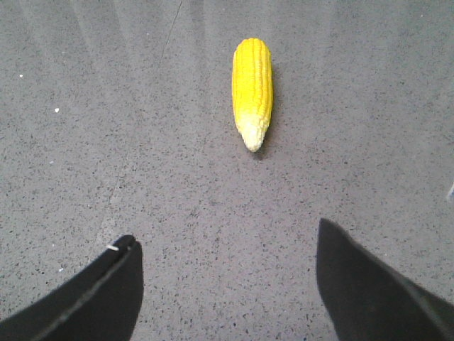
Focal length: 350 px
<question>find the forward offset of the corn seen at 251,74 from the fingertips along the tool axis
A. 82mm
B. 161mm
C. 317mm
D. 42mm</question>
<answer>C. 317mm</answer>
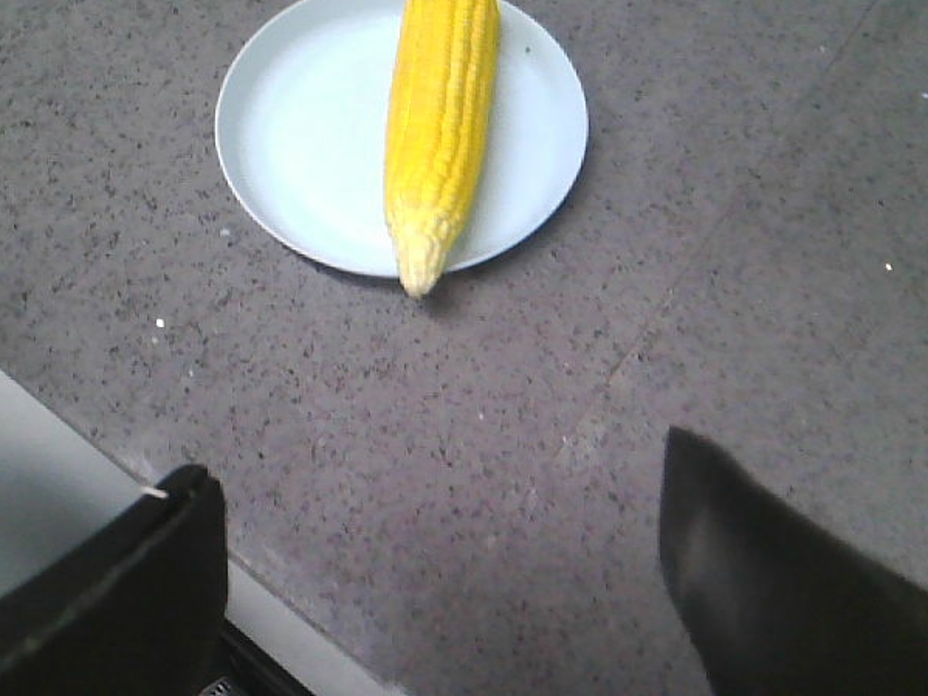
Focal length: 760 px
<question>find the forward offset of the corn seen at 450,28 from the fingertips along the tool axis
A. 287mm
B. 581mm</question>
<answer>A. 287mm</answer>
